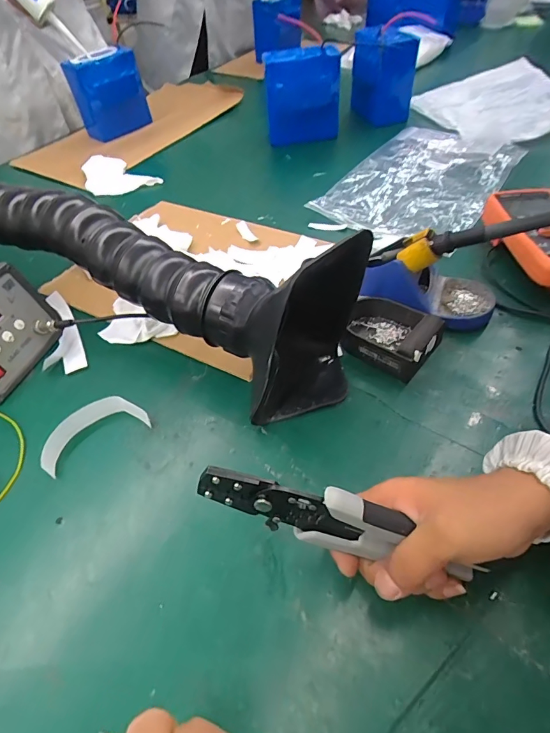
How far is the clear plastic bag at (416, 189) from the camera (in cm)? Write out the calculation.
Edges: (305, 206), (525, 152)
Physical size ≈ 39.2 cm
Size in pixels = sqrt((525 - 305)^2 + (206 - 152)^2) = 227 px
Focal length ≈ 420 px
Depth = focal length * physical size / size in pixels = 420 * 39.2 / 227 = 72.5 cm
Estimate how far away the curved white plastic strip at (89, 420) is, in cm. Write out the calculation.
Edges: (40, 465), (145, 410)
Physical size ≈ 11.5 cm
Size in pixels = sqrt((145 - 40)^2 + (465 - 410)^2) = 119 px
Depth = focal length * physical size / size in pixels = 420 * 11.5 / 119 = 40.6 cm
